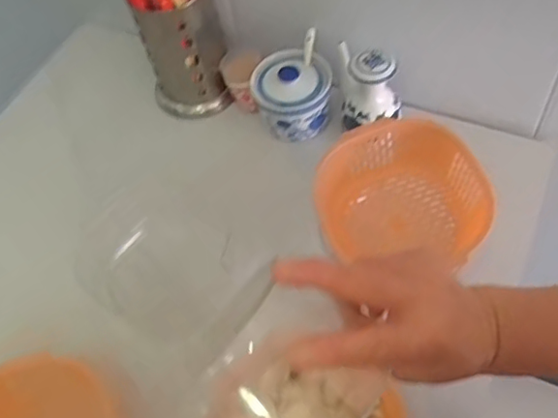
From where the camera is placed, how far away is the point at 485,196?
511 mm

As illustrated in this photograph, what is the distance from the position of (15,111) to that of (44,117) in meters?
0.055

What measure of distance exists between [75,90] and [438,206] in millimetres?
548

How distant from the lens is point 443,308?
32.1 centimetres

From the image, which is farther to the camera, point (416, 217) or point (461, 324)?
point (416, 217)

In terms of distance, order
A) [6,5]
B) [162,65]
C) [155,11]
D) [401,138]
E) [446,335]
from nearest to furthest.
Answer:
1. [446,335]
2. [401,138]
3. [155,11]
4. [162,65]
5. [6,5]

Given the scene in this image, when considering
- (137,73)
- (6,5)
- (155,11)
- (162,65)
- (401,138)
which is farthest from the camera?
(6,5)

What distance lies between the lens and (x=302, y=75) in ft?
2.177

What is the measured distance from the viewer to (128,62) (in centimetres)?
83.1

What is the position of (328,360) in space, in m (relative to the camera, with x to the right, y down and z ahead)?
(0.025, 0.075, 0.281)

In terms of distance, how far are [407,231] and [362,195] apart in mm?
60

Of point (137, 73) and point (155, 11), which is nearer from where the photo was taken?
point (155, 11)

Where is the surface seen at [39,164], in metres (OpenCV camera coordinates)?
(-0.305, -0.057, 0.722)

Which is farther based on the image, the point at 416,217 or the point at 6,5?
the point at 6,5

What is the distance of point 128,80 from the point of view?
0.816 m

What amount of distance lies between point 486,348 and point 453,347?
3.7cm

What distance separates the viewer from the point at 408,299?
30.9 centimetres

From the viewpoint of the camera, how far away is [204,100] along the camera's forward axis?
749 millimetres

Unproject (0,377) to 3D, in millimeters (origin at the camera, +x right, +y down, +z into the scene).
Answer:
(-255, 155, 519)

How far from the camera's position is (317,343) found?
0.936ft

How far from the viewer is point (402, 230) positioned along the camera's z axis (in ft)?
1.899

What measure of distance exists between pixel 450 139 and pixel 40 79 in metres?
0.622

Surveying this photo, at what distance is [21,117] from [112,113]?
0.140m
